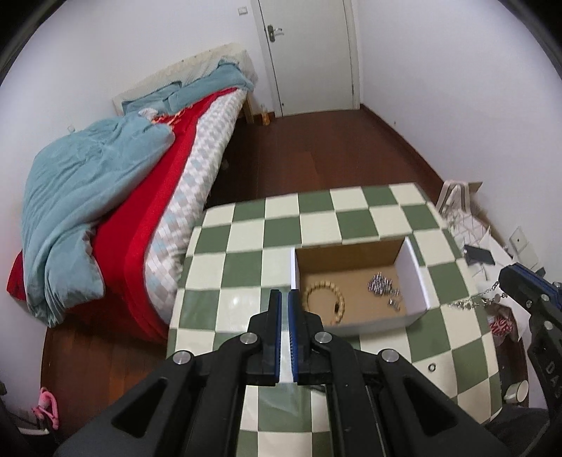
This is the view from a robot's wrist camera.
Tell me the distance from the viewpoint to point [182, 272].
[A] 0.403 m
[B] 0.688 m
[A] 0.403 m

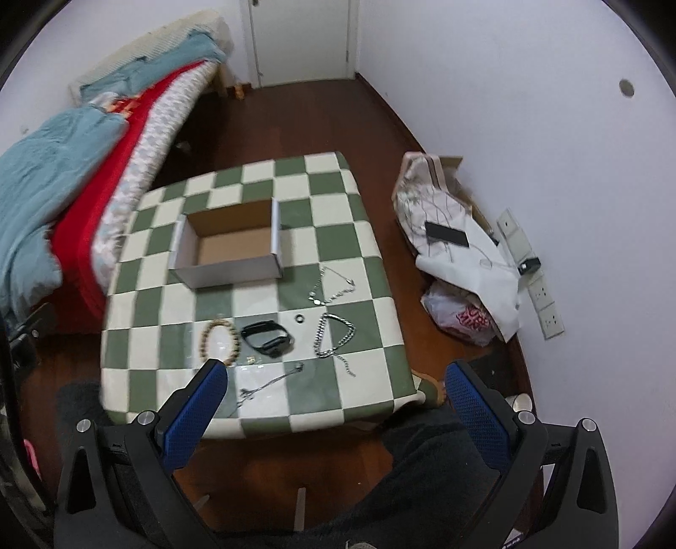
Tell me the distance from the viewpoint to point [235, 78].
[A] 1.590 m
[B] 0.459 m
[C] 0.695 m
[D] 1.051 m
[A] 1.590 m

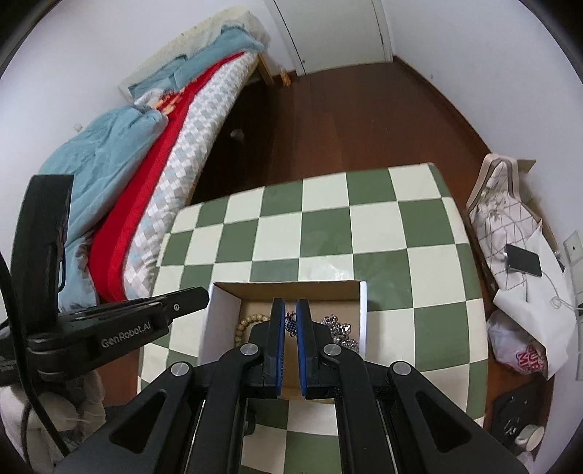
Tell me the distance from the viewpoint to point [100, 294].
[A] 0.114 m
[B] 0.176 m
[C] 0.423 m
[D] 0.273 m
[C] 0.423 m

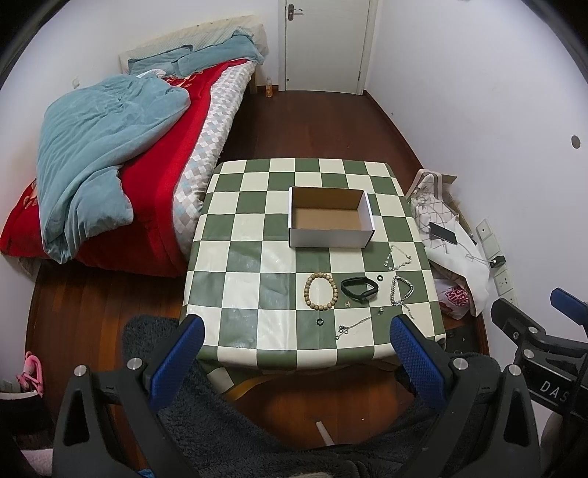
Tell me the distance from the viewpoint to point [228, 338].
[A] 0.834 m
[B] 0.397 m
[B] 0.397 m

